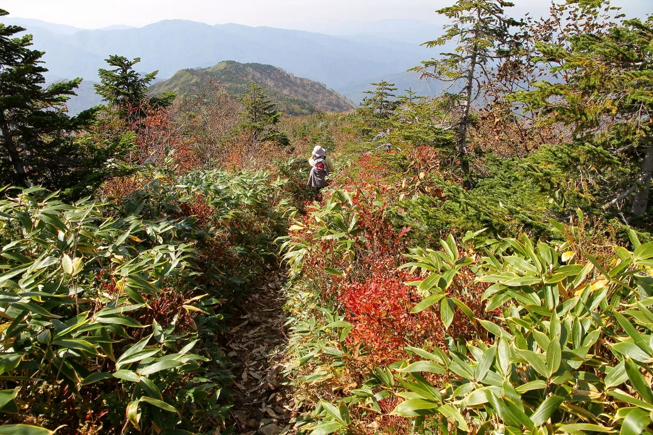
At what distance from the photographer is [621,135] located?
9.30ft

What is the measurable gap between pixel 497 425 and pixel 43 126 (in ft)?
17.4

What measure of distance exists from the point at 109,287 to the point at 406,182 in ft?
10.7

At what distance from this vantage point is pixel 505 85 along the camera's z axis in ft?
19.4

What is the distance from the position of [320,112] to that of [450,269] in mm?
31436

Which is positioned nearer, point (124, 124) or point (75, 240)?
point (75, 240)

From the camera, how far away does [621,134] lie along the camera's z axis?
275cm

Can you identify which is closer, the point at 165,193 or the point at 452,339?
the point at 452,339

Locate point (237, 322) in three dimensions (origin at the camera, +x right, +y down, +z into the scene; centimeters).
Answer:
(-108, 128, 396)

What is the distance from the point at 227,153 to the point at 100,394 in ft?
35.5

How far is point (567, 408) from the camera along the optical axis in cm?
117

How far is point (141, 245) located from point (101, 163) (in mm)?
1798

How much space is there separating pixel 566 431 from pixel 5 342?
218 centimetres

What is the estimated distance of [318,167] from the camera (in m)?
7.38

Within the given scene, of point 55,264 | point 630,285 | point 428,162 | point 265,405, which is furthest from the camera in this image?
point 428,162

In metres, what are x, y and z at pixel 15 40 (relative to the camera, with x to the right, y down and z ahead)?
(-3.86, -2.20, 4.05)

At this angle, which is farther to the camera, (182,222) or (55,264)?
(182,222)

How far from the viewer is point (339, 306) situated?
3.12 metres

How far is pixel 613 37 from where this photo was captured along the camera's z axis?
9.69ft

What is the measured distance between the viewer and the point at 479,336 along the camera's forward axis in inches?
74.6

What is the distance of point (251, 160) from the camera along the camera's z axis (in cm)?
1010

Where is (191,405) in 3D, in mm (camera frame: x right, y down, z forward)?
(-952, 1327, 2301)

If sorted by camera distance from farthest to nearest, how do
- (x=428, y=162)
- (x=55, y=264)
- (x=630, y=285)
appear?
(x=428, y=162)
(x=55, y=264)
(x=630, y=285)
